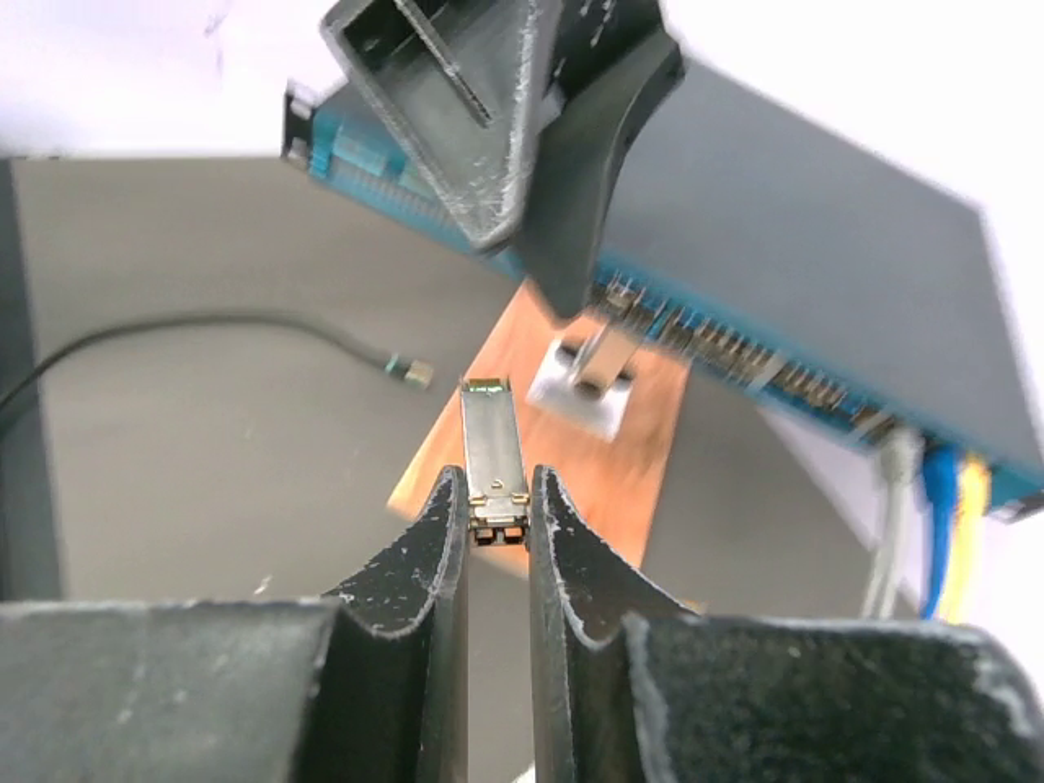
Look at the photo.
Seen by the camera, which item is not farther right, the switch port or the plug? the plug
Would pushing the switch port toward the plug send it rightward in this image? no
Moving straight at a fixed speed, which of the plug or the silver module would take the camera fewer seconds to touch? the silver module
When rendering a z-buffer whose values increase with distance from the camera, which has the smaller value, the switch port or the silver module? the silver module
